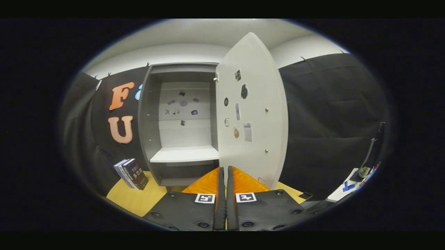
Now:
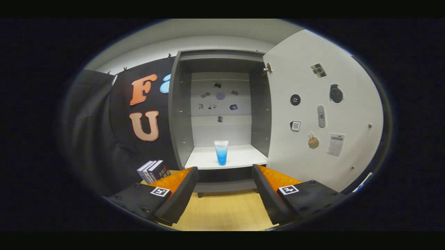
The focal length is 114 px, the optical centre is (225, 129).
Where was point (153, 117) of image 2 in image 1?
[128, 121]
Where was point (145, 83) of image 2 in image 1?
[124, 90]
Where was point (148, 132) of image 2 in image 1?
[124, 134]
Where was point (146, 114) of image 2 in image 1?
[122, 118]
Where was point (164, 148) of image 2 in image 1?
[135, 151]
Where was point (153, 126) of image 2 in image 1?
[128, 129]
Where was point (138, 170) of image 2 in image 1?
[114, 166]
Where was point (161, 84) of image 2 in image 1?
[136, 92]
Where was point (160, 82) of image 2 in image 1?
[136, 89]
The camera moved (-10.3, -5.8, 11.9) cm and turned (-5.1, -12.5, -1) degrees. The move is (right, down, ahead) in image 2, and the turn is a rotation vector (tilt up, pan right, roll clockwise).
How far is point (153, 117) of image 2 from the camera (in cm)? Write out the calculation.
Same point in image 1: (128, 121)
Lens distortion: too large to triangulate
Estimated depth ≈ 80.1 cm
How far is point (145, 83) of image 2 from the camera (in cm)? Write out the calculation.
Same point in image 1: (124, 90)
Lens distortion: too large to triangulate
Estimated depth ≈ 76.2 cm
